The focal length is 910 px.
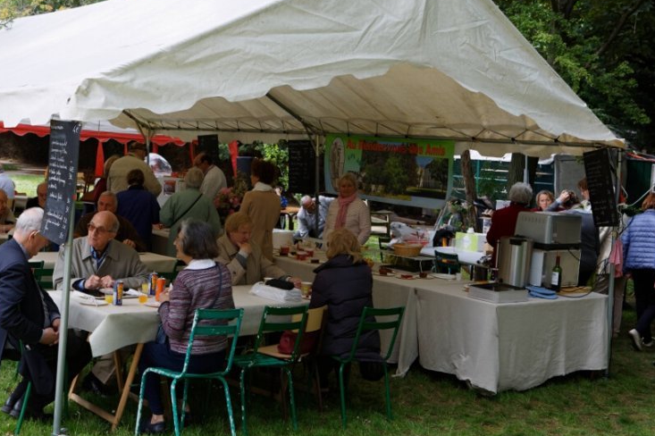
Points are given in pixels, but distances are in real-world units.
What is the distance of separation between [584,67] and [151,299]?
368 inches

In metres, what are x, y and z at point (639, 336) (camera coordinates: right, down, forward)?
(2.89, 1.09, 8.70)

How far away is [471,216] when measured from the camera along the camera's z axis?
1352cm

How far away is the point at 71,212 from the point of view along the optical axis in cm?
470

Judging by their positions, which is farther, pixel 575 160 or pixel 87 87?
pixel 575 160

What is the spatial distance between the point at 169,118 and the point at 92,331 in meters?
7.72

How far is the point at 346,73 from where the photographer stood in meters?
5.94

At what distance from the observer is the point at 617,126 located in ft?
54.3

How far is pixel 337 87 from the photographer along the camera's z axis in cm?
954

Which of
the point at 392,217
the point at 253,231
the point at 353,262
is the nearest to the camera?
the point at 353,262

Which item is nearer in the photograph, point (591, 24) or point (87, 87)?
point (87, 87)

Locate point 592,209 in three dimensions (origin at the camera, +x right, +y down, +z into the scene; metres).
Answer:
(2.19, -0.07, 7.70)

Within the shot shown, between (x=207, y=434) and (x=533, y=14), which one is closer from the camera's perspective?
(x=207, y=434)

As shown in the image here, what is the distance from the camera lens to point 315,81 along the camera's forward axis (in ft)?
19.0

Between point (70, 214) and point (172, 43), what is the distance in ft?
3.91

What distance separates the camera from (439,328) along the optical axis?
7010 millimetres

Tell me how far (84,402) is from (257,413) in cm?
112

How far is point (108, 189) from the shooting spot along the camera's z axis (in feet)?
36.6

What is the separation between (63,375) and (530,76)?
392 cm

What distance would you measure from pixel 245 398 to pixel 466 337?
72.2 inches

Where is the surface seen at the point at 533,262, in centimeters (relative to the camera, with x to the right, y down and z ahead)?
(157, 34, 711)

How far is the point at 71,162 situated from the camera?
4.75 meters

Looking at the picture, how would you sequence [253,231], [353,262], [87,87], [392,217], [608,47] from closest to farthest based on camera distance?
[87,87] < [353,262] < [253,231] < [392,217] < [608,47]
